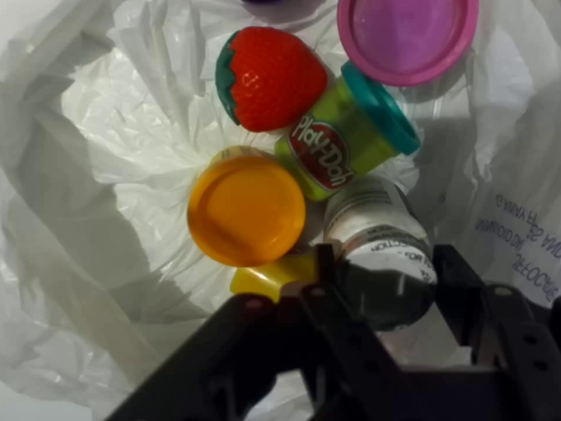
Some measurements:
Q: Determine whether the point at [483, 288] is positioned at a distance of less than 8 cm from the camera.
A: No
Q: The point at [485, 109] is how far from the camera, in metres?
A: 0.173 m
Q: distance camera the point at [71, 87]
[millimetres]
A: 230 mm
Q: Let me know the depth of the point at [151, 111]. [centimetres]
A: 22.9 cm
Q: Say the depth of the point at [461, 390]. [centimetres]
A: 8.7 cm
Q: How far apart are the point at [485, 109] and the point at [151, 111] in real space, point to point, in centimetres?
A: 16.2 cm
